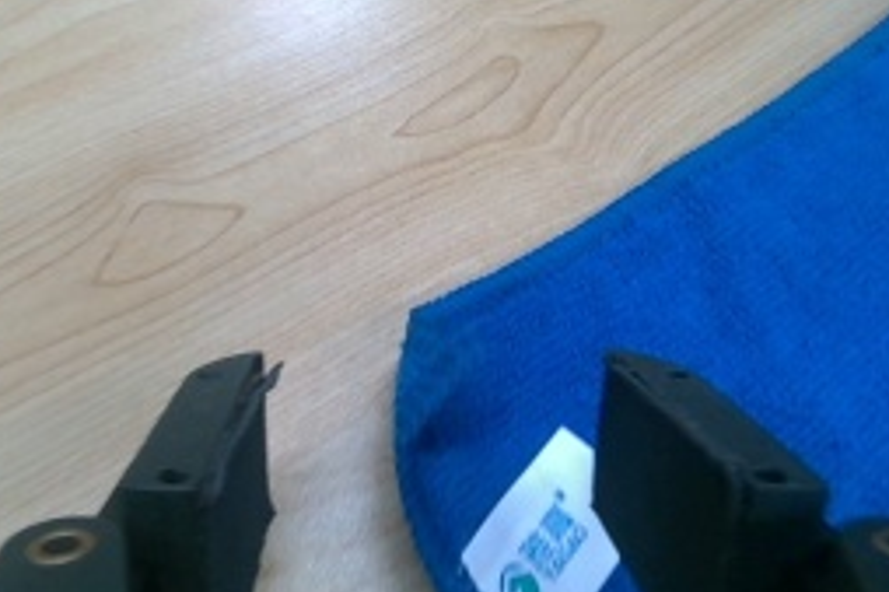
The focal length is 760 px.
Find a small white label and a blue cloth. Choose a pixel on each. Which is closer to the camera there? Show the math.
Small white label: at (540, 558), depth ~ 12.2 cm
Blue cloth: at (845, 260), depth ~ 15.1 cm
Depths: 12.2 < 15.1
Closer to the camera: small white label
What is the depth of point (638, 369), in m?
0.093
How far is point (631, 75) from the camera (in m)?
0.174
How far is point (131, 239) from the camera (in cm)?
14.6
